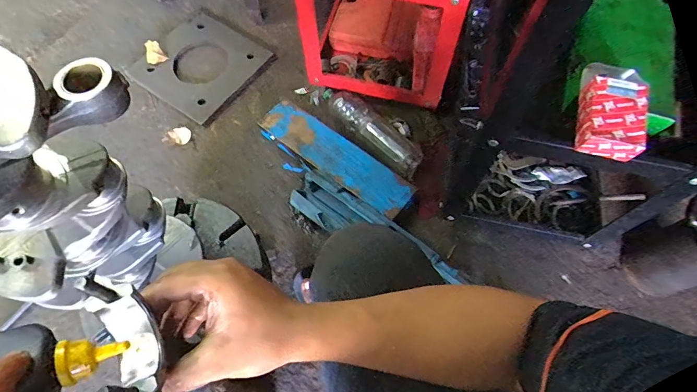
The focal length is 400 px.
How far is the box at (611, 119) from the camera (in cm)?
61.5
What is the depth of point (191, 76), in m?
1.135
